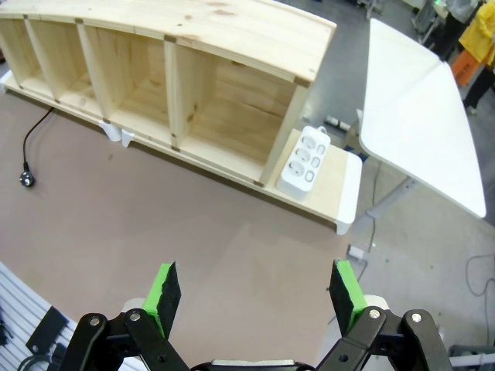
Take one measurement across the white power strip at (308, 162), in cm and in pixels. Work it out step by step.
Physical size ≈ 6.8 cm
Opposite edges: (291, 153), (319, 168)
Size in the image = √((319 − 291)² + (168 − 153)²) = 32 px
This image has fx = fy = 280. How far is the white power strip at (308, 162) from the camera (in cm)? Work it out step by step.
Distance from the camera = focal length × physical size / size in the image = 280 × 6.8 / 32 = 59.5 cm
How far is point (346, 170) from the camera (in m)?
0.642
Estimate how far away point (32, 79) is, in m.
0.597
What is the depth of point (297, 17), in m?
0.404
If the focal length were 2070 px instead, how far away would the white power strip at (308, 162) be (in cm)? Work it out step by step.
Distance from the camera = focal length × physical size / size in the image = 2070 × 6.8 / 32 = 439.9 cm
